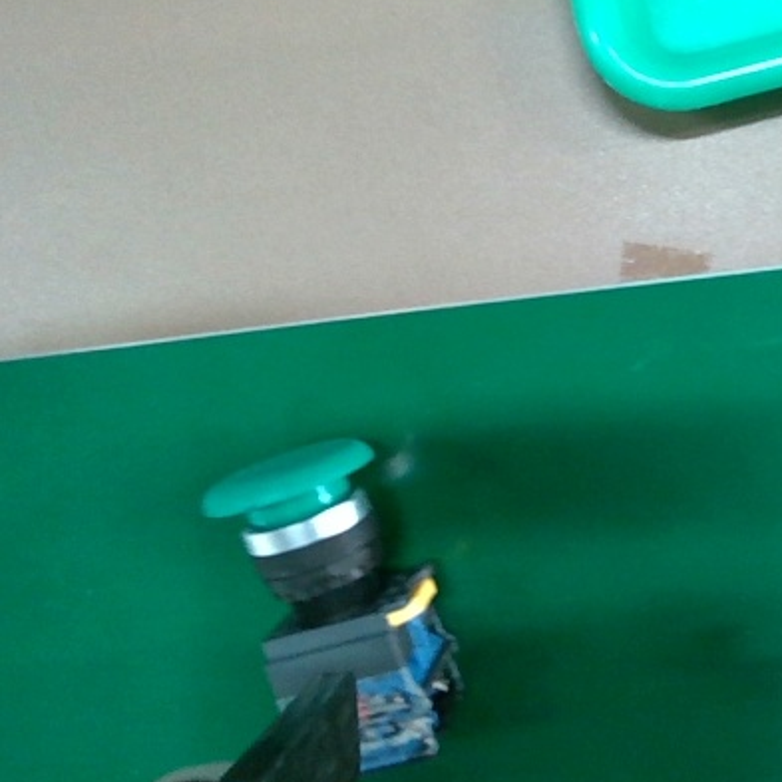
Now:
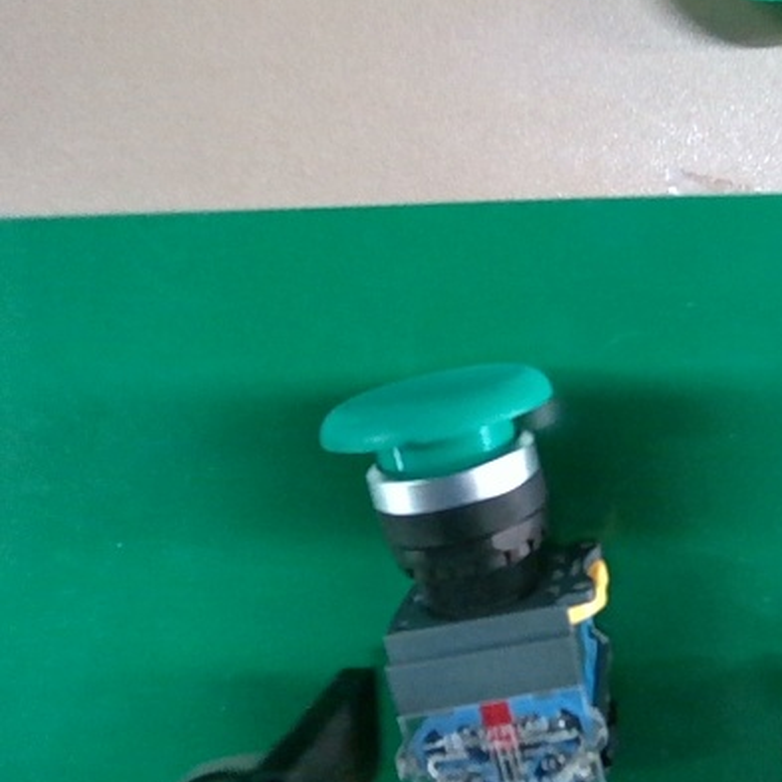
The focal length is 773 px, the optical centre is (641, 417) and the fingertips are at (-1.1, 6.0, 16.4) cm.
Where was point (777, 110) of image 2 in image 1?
[707, 187]
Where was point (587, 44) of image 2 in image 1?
[549, 150]
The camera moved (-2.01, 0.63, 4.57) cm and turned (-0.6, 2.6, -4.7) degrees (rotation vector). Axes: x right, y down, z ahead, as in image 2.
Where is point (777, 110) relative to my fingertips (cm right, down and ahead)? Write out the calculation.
Same point in image 1: (707, 187)
Lens distortion: small
With the camera's turn undone = (707, 187) rotated by (0.6, -2.6, 4.7) degrees = (691, 184)
Shift in x = 691 - 777 = -86 px
Pixels from centre = 691 - 641 = 50 px
Depth = (focal length · move right - pixels from centre · move ahead) / shift = (773 · (-2.01) - 50 · 4.57) / (-86) = (-1553.73 - 228.5) / (-86) = -1782.23 / (-86) = 20.7 cm
Right of the camera = (x - centre x) · depth / focal length = (777 - 641) · 20.7 / 773 = 3.6 cm
Down from the camera = (y - centre y) · depth / focal length = (110 - 417) · 20.7 / 773 = -8.2 cm
From the fingertips = (right, down, depth) - fingertips = (3.6, -8.2, 20.7) - (-1.1, 6.0, 16.4) = (4.7, -14.2, 4.3) cm
Is that point where the fingertips would close? no
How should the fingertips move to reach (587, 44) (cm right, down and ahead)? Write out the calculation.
Same point in image 1: (549, 150)
Lens distortion: small
With the camera's turn undone = (549, 150) rotated by (0.6, -2.6, 4.7) degrees = (536, 131)
Shift in y = 131 - 44 = 87 px
Pixels from centre = 131 - 417 = -286 px
Depth = (focal length · move down - pixels from centre · move ahead) / shift = (773 · 0.63 - (-286) · 4.57) / 87 = (486.99 - (-1307.02)) / 87 = 1794.01 / 87 = 20.6 cm
Right of the camera = (x - centre x) · depth / focal length = (587 - 641) · 20.6 / 773 = -1.4 cm
Down from the camera = (y - centre y) · depth / focal length = (44 - 417) · 20.6 / 773 = -9.9 cm
From the fingertips = (right, down, depth) - fingertips = (-1.4, -9.9, 20.6) - (-1.1, 6.0, 16.4) = (-0.3, -15.9, 4.2) cm
Is that point where the fingertips would close? no
